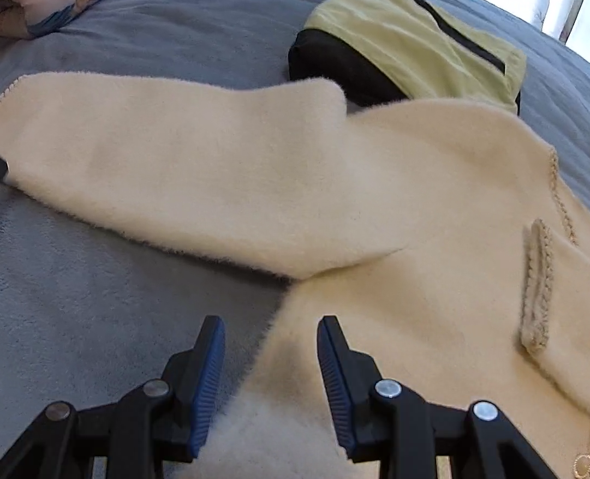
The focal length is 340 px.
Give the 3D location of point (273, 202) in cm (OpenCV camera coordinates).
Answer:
(-1.3, -2.2, 20.1)

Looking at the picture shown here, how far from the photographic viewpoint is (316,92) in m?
0.253

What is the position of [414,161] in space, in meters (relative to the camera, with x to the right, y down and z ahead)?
(0.098, -0.063, 0.254)

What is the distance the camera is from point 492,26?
21.06 inches

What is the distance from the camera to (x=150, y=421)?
63mm

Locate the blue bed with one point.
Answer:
[51,327]

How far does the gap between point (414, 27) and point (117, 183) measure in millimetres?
387

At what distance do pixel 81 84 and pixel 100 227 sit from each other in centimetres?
18.0

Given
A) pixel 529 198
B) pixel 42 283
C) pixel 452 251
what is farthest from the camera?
pixel 529 198

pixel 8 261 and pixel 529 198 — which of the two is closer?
pixel 8 261

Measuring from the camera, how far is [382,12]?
0.346m

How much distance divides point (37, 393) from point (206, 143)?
20.3 centimetres

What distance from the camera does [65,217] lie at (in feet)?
0.628

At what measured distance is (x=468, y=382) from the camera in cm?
16.9

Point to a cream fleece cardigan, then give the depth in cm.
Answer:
[406,256], 20.1 cm

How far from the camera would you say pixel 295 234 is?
18.8 cm

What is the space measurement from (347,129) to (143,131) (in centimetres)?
16.2

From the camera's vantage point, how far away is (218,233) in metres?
0.185

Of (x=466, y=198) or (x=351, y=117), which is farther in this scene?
(x=351, y=117)
